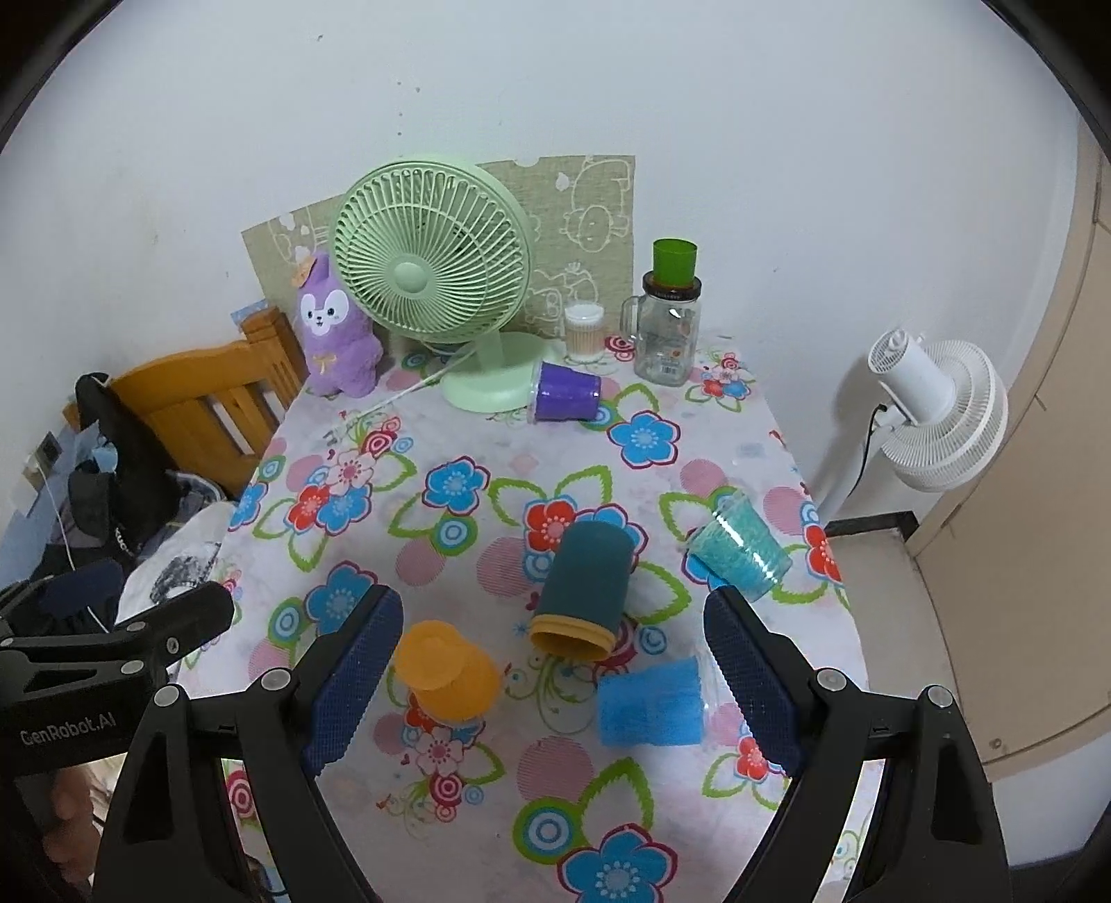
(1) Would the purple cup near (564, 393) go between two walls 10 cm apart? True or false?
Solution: True
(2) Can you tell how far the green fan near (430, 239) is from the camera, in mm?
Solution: 326 mm
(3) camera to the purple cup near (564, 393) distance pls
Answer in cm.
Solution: 47 cm
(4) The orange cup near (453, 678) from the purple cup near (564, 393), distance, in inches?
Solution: 13 in
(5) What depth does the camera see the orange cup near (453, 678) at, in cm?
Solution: 25 cm
